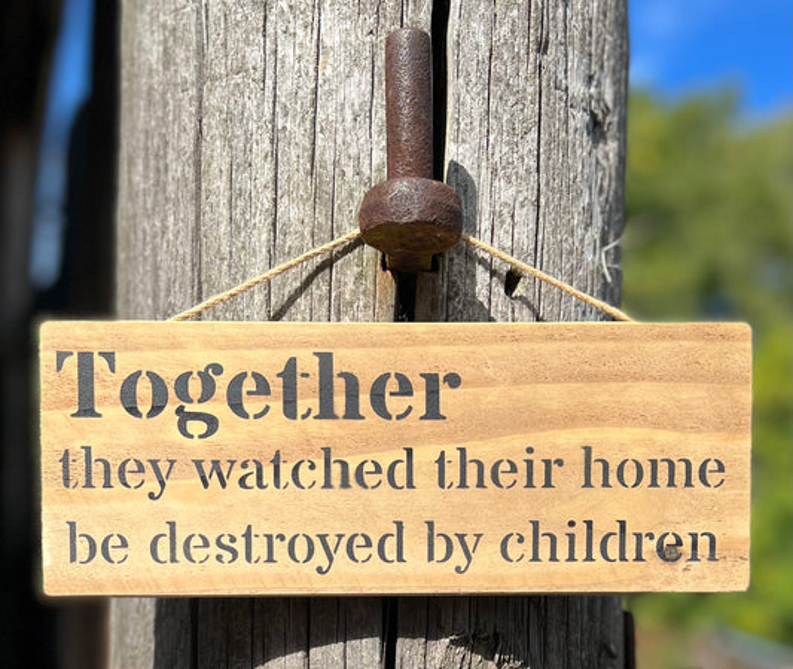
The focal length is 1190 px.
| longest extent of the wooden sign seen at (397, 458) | 8.7 in |
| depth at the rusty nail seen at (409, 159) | 14.6 in |
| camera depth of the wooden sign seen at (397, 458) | 14.8 in |
